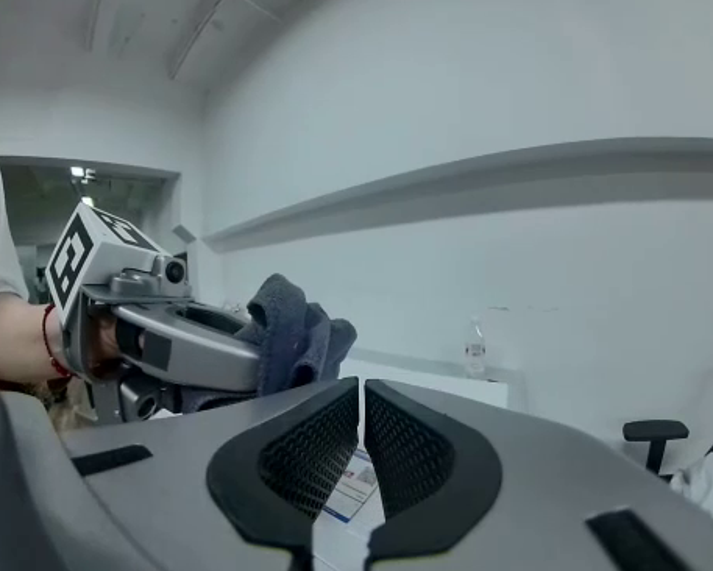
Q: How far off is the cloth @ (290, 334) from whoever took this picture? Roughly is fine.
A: 109 mm
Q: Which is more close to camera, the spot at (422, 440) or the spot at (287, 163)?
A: the spot at (422, 440)
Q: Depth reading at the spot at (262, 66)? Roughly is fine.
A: 1221 mm
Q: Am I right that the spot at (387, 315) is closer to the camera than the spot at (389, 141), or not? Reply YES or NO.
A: NO
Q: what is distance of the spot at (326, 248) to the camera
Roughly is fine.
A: 1205 mm
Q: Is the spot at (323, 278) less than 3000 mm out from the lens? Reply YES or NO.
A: YES
